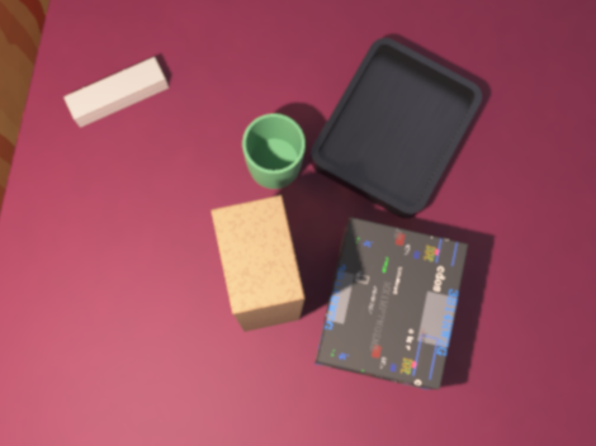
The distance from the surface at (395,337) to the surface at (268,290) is 15.8cm.
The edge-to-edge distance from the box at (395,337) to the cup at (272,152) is 6.8cm.
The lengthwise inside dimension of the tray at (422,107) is 13.4cm.
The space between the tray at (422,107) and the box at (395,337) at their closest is 2.6cm.
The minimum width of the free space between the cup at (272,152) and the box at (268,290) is 4.9cm.
